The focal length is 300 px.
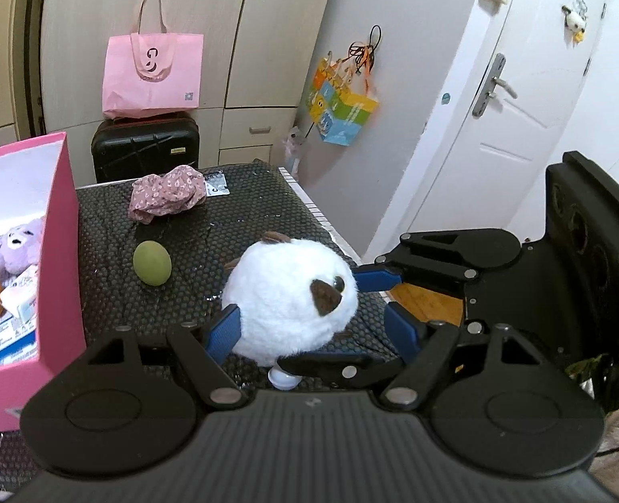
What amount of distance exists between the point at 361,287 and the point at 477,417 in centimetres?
14.8

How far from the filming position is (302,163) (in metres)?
1.28

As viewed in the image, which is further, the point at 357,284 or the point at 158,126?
the point at 158,126

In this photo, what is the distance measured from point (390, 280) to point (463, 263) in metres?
0.05

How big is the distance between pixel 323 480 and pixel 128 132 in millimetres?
950

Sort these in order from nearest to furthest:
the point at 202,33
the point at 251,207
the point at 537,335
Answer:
the point at 537,335 < the point at 251,207 < the point at 202,33

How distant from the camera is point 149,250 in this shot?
0.26 meters

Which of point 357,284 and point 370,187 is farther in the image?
point 370,187

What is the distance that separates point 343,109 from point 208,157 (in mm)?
609

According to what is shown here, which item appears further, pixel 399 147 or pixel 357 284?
pixel 399 147

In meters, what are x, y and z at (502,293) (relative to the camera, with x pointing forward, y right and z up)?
(0.133, 0.101, -0.023)

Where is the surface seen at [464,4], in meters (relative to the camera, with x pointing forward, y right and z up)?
(0.480, 0.395, 0.621)

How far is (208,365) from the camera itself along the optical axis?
0.07 metres

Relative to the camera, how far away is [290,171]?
4.075 feet

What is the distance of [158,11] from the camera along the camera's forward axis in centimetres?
61.2

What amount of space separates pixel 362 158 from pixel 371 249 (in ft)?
1.02

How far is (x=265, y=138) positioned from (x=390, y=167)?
0.64 m

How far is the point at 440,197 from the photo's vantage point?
0.95 metres

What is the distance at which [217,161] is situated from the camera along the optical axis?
1.19 meters

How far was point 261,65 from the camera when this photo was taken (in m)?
0.97

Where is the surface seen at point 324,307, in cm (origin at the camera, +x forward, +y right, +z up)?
(14.3, 0.7, -2.7)

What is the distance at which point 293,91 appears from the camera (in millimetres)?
1134

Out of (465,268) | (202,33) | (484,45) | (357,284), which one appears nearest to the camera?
(465,268)
